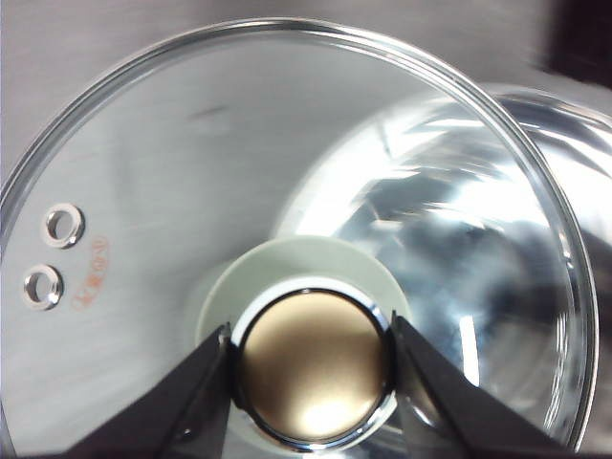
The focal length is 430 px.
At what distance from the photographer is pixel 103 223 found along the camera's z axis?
35.0 cm

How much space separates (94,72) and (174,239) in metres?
0.148

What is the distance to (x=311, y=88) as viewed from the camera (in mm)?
372

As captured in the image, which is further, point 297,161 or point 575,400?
point 297,161

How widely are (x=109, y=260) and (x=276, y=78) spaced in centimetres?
20.3

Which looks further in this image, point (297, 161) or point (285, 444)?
point (297, 161)

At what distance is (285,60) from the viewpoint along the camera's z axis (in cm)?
37.1

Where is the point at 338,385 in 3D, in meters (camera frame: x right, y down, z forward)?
(0.004, 0.032, 0.088)

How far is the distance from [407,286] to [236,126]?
0.651 feet

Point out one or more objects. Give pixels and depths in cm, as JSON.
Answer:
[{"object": "lid knob", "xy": [314, 368], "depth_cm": 8.9}]

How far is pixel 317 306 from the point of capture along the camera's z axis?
9.4 cm

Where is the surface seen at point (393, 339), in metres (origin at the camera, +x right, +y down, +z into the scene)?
(0.017, 0.025, 0.098)

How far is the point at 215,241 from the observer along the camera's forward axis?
0.359 meters

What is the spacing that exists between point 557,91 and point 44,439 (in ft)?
1.652

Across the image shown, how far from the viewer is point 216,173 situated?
36.4 cm

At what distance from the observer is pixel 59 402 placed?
334 mm

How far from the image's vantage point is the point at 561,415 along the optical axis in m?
0.178

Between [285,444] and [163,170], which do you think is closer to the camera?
[285,444]
